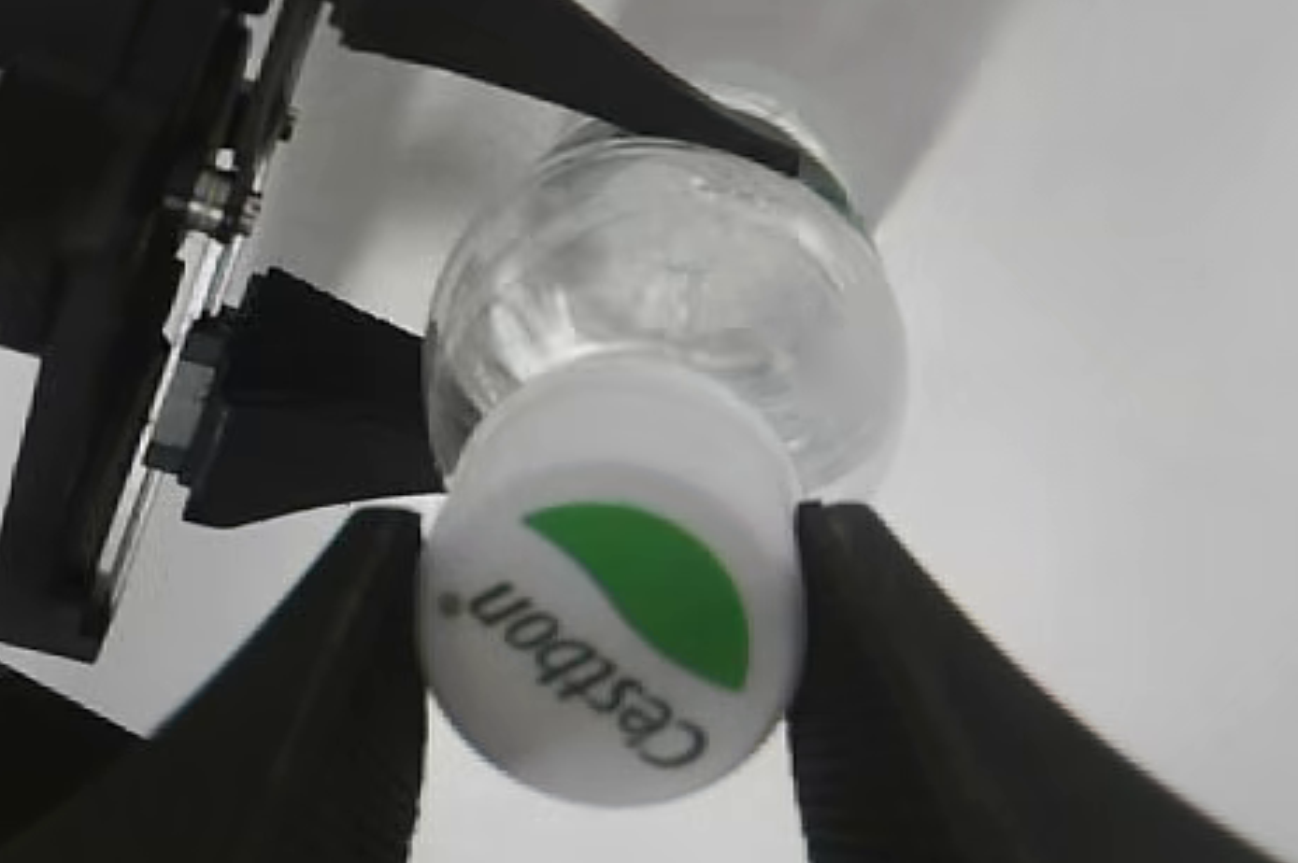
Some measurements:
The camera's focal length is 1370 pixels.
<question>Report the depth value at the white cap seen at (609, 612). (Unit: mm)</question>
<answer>106 mm</answer>
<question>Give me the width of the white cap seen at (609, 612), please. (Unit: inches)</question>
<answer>1.2 in</answer>
